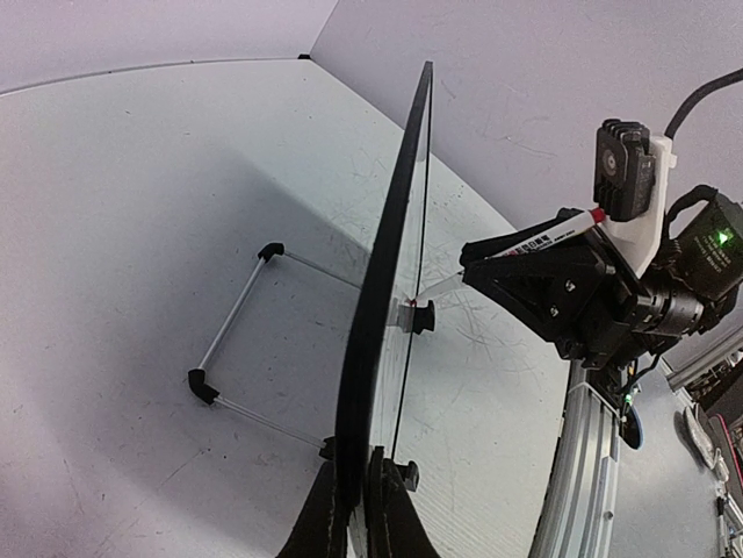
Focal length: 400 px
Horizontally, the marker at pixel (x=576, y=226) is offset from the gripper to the right.
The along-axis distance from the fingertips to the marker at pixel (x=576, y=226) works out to 13.4 centimeters.
